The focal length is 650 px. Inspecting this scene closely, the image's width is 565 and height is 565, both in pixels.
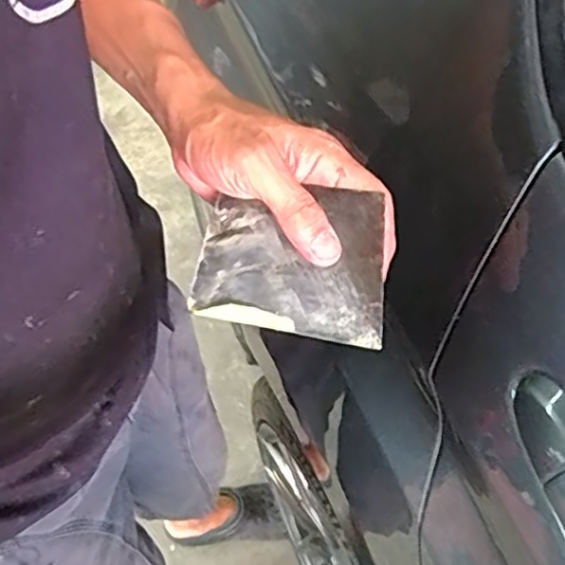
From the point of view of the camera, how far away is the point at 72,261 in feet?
1.205

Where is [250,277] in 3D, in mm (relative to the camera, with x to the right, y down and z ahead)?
(-18, -2, 390)

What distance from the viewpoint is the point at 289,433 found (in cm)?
80.8

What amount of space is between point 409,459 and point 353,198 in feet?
0.668

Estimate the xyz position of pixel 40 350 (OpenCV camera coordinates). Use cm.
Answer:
(-13.5, 4.0, 38.0)

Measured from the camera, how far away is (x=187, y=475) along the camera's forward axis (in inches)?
32.40

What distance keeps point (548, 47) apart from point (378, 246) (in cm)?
14.4

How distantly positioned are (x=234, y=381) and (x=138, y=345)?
100.0 centimetres

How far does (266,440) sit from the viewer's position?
1010mm

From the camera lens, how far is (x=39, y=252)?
0.346 m

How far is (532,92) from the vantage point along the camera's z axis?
37.0 cm

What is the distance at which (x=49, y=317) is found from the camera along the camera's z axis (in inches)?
14.03

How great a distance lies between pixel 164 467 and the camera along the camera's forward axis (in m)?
0.810

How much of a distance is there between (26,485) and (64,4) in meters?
0.321

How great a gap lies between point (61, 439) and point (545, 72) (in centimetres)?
39.8

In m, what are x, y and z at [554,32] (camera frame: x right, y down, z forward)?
(0.149, -0.135, 0.360)

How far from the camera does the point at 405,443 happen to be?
0.462 meters
